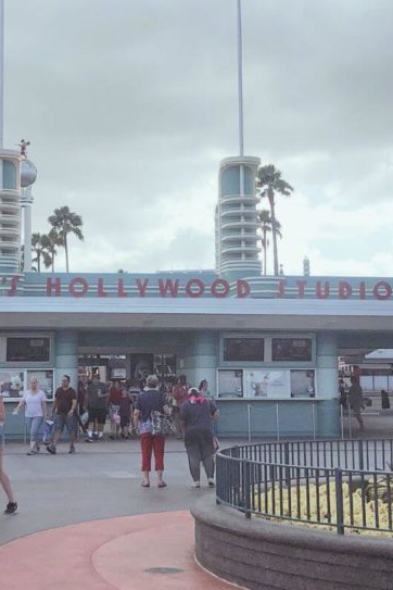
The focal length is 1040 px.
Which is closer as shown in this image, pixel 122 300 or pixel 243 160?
pixel 122 300

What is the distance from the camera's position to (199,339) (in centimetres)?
2717

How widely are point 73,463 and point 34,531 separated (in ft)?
26.4

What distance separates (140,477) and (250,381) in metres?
9.82

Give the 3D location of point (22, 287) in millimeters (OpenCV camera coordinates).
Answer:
(-5593, -233, 33239)

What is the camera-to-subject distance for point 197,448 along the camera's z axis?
15.9 meters

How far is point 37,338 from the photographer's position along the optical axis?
86.0ft

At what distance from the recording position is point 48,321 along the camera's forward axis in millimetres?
25101

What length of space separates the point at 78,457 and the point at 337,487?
44.1 ft

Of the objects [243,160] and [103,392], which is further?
[243,160]

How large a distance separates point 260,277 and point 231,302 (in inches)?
266

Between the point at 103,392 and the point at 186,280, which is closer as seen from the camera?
the point at 103,392

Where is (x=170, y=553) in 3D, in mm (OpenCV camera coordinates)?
(-273, 2671, 11084)

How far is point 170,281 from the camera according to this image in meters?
32.8

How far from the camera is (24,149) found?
43042 millimetres

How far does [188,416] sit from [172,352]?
1425 centimetres

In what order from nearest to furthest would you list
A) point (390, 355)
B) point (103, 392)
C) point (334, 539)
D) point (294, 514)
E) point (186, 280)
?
1. point (334, 539)
2. point (294, 514)
3. point (103, 392)
4. point (186, 280)
5. point (390, 355)

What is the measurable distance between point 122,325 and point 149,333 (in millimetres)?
2690

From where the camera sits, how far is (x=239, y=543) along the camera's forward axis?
948 cm

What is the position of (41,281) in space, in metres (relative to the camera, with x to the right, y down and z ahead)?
(-5.06, -0.42, 33.88)

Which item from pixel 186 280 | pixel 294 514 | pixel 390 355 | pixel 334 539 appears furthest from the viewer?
pixel 390 355

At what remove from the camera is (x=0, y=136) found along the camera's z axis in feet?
117

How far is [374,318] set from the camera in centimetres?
2661
